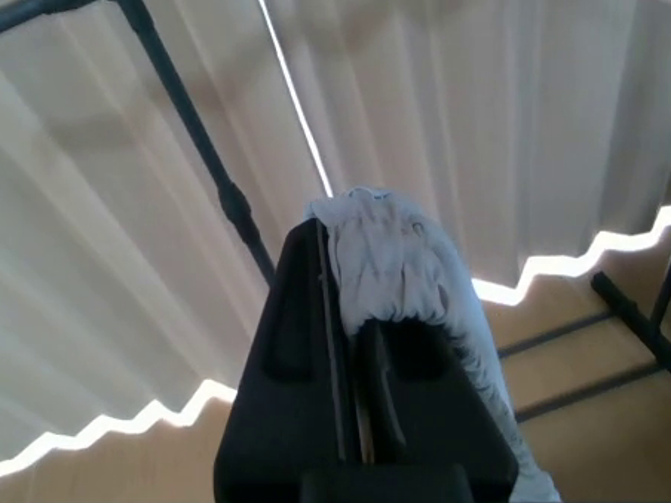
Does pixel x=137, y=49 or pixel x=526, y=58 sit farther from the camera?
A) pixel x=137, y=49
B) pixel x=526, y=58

B

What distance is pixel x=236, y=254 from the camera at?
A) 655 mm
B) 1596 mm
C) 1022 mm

C

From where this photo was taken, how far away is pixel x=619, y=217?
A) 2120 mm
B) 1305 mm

B

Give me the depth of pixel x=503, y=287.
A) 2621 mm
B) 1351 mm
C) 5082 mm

B

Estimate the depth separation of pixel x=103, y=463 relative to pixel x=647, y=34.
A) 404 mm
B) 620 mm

A

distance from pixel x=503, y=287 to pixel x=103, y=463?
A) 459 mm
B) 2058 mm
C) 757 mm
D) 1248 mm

D

